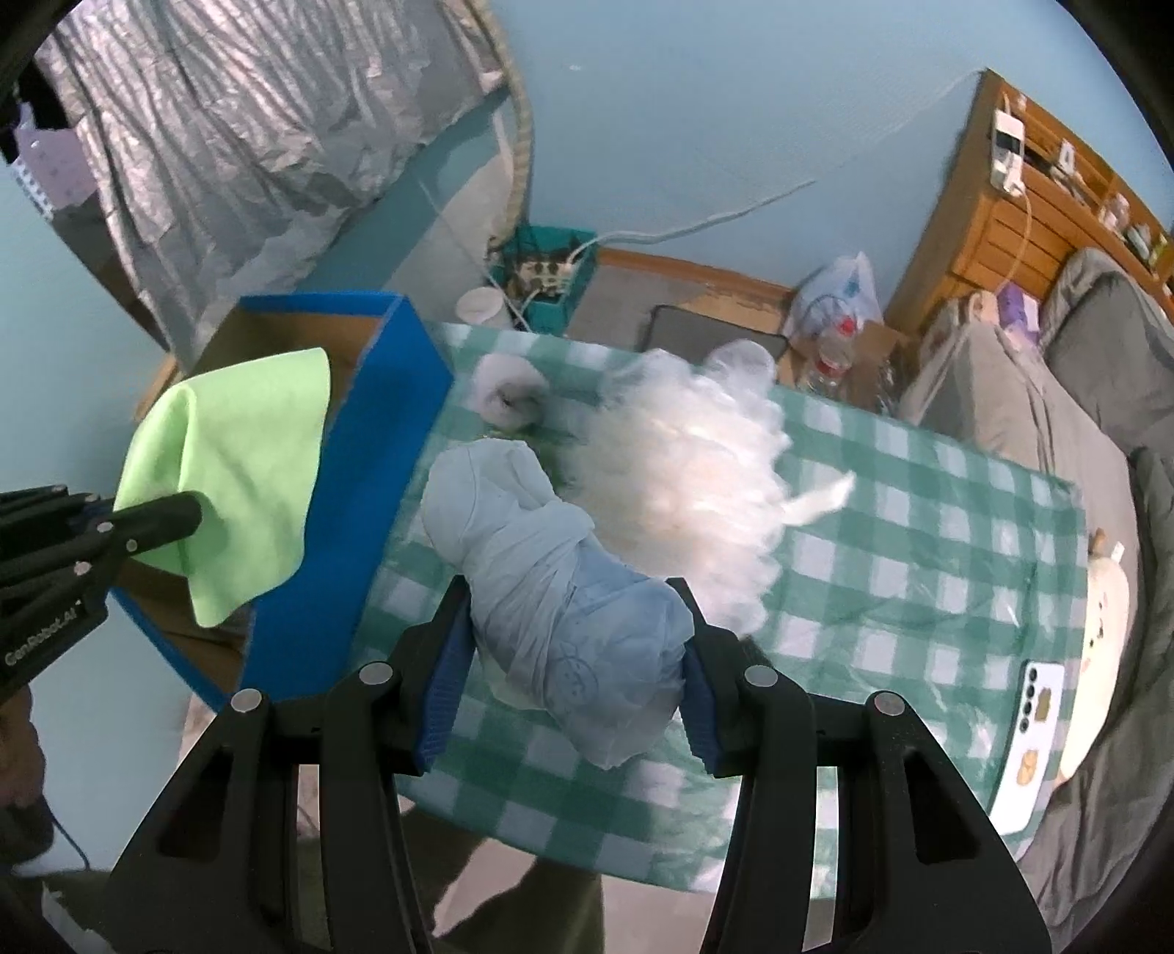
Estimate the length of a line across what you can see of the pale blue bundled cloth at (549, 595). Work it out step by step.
True size ≈ 4.1 cm
Edge pixels: (483, 663), (600, 545)
Size in the image = √((600 - 483)² + (663 - 545)²) = 166 px
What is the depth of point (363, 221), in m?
0.729
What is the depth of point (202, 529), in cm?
14.6
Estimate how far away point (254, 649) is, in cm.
19.4
